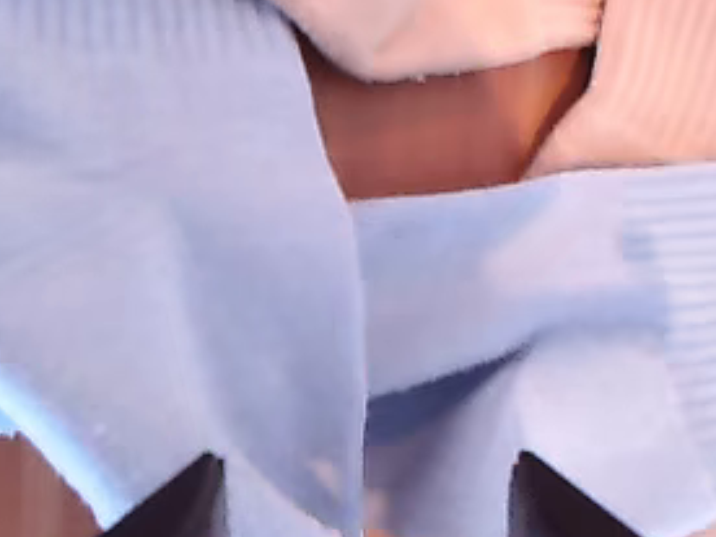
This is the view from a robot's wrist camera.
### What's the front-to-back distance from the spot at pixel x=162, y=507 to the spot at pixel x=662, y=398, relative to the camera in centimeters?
9.2

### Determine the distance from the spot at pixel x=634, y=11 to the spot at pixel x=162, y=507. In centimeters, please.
14.5

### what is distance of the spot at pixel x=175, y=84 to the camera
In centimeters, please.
18.5

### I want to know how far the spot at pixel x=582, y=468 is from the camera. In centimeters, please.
19.8

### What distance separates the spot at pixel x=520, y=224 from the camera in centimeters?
21.1

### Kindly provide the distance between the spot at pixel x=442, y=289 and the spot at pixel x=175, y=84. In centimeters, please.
5.8

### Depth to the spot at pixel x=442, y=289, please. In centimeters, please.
20.4

